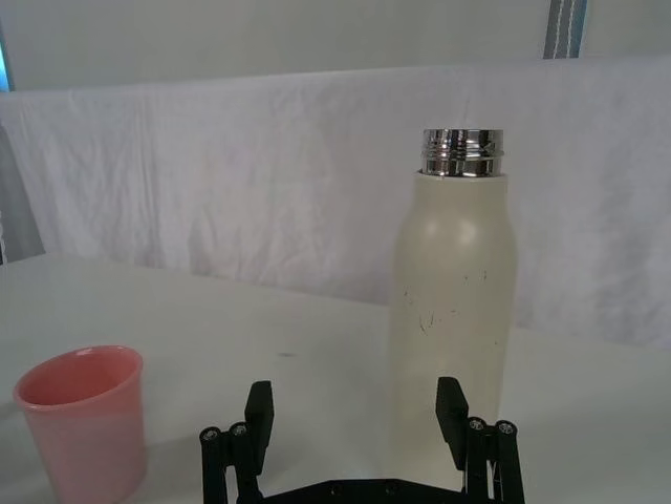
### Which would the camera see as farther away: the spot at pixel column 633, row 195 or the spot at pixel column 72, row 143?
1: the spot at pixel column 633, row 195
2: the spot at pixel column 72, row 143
2: the spot at pixel column 72, row 143

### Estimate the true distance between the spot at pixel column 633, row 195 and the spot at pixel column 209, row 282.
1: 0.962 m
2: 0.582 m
2: 0.582 m

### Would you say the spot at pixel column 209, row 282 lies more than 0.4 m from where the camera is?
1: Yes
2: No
1: Yes

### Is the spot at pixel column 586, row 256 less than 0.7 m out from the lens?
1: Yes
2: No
1: Yes

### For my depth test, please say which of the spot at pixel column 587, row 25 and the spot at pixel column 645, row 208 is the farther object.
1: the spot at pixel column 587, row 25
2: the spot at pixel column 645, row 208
1: the spot at pixel column 587, row 25

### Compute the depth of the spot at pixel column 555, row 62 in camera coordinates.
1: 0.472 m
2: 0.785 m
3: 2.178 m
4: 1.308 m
1: 0.472 m

